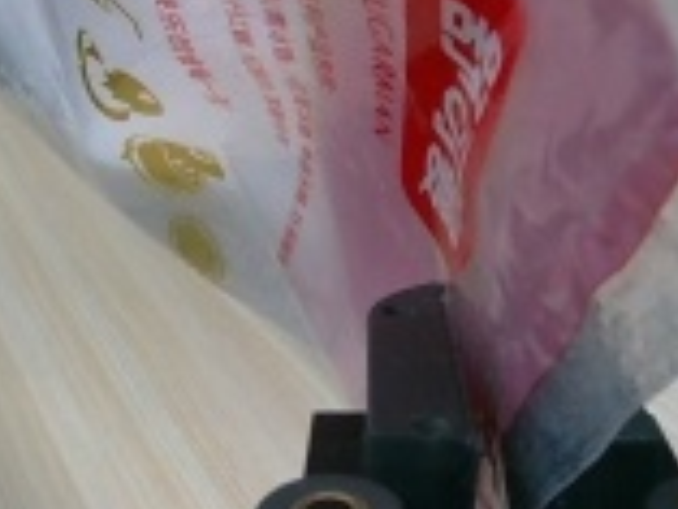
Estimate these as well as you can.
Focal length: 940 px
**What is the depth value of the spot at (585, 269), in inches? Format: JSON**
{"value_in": 3.0}

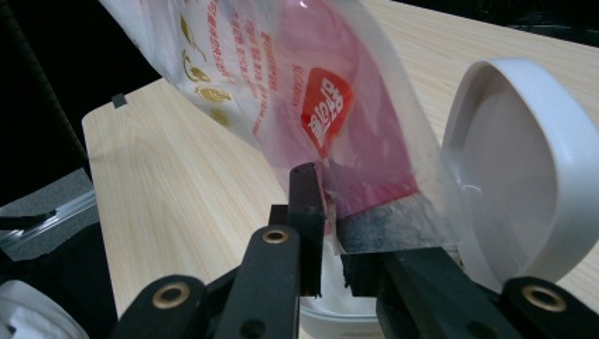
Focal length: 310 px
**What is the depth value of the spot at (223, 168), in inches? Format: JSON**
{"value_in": 14.1}

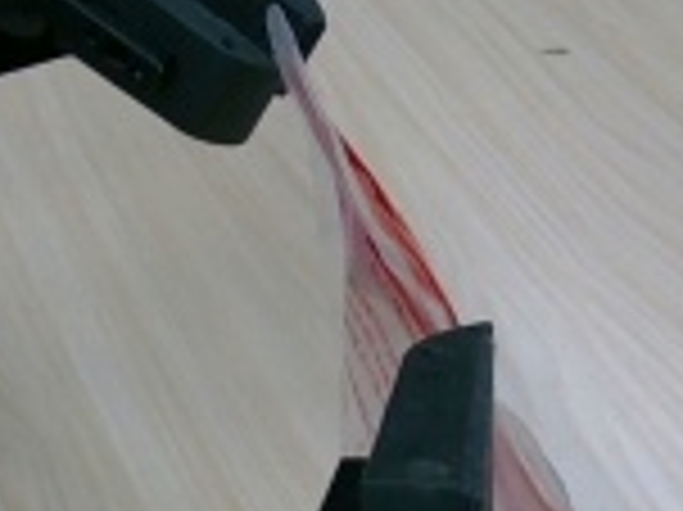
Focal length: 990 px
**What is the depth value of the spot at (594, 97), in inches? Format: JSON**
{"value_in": 19.0}

